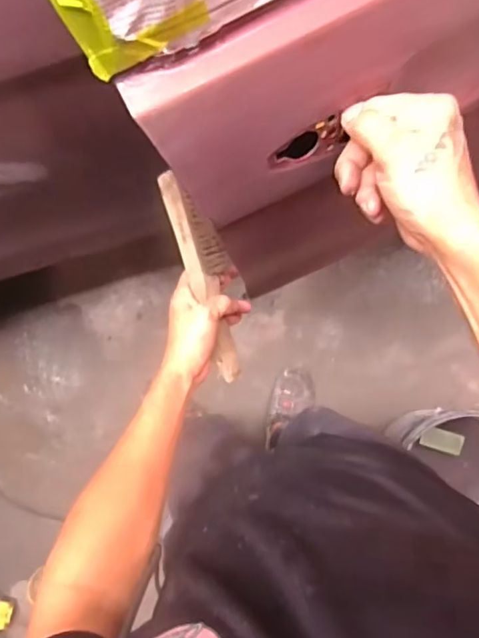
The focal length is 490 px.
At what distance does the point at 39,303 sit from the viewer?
144.4cm

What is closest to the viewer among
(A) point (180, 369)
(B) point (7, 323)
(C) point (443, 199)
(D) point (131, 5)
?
(D) point (131, 5)

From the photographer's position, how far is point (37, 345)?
1.447 meters

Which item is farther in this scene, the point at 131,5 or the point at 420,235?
the point at 420,235

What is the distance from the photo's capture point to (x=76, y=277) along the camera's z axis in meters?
1.417

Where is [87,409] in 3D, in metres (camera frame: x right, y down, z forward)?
(-0.460, 0.280, 1.416)

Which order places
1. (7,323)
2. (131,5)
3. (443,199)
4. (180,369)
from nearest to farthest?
1. (131,5)
2. (443,199)
3. (180,369)
4. (7,323)

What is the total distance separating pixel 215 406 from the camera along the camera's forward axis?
58.66 inches

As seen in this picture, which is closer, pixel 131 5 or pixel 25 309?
pixel 131 5

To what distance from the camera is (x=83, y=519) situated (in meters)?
0.397

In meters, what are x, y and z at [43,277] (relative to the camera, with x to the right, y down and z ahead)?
(-0.586, -0.114, 1.414)

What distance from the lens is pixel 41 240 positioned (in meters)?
1.093

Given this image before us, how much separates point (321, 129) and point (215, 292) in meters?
0.230

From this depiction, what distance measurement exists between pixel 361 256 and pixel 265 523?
1033mm

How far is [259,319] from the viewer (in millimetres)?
1419

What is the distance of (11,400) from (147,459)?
1166 mm

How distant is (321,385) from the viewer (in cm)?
143.7

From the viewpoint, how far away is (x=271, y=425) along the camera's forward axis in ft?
4.260

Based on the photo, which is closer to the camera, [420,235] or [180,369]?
[420,235]

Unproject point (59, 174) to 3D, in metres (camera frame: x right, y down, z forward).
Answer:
(-0.394, -0.306, 1.059)

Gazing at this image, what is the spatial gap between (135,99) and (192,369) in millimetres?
278

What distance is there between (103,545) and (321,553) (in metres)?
0.191

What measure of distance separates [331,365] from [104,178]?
77.8cm
